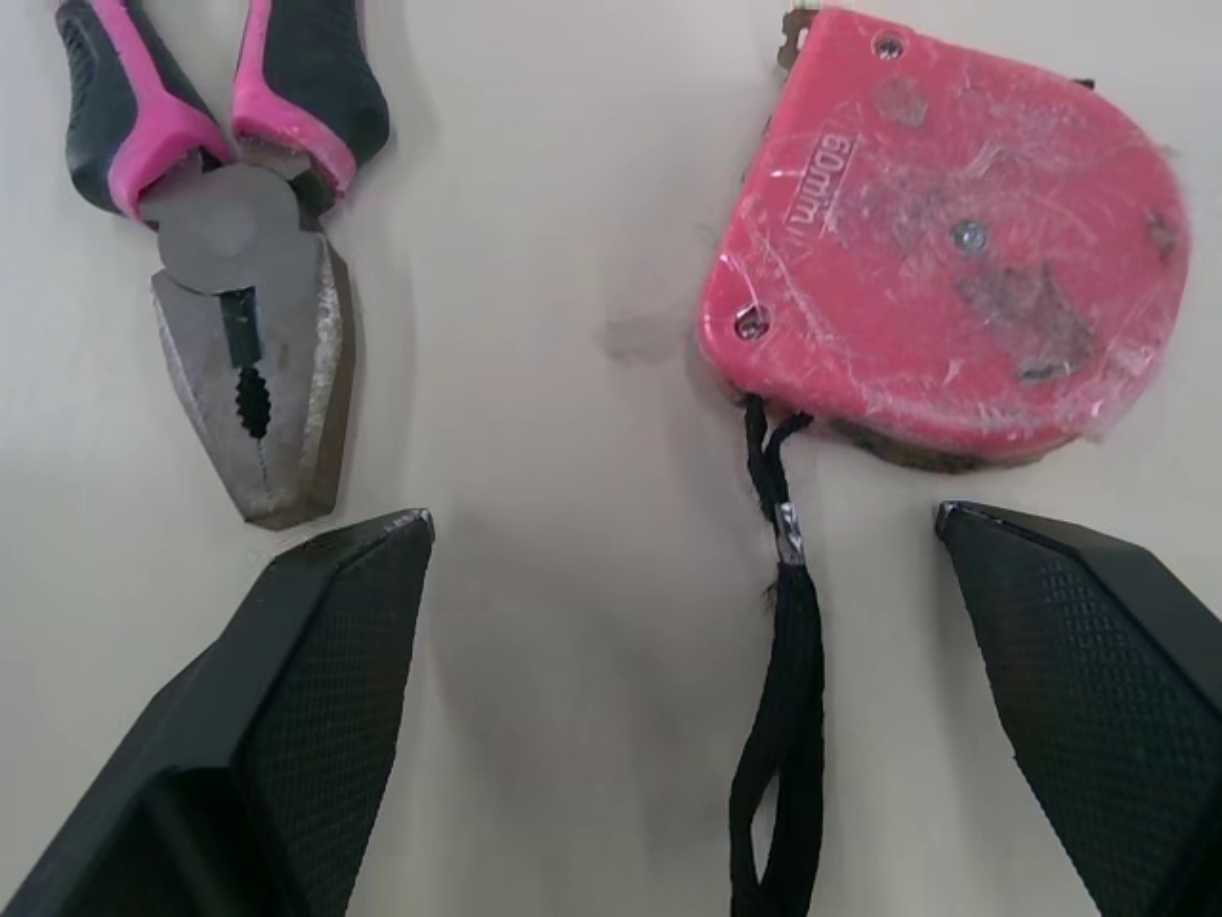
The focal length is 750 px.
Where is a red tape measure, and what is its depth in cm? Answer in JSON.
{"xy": [955, 316], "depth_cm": 9.7}
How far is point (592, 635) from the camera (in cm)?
9.9
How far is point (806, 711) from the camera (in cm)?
9.6
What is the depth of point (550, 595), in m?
0.101
